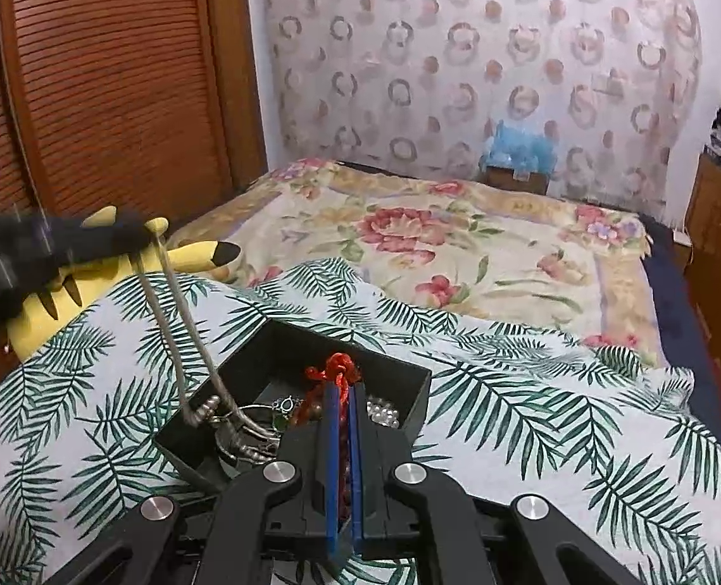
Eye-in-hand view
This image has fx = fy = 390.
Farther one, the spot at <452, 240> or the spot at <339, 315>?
The farther one is the spot at <452, 240>.
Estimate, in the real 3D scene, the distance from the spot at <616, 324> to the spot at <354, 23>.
Around 72.9 inches.
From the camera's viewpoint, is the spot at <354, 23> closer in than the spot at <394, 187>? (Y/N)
N
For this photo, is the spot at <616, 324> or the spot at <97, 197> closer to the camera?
It's the spot at <616, 324>.
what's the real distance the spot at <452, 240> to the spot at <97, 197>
About 39.0 inches, straight-line.
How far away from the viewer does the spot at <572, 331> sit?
28.5 inches from the camera.
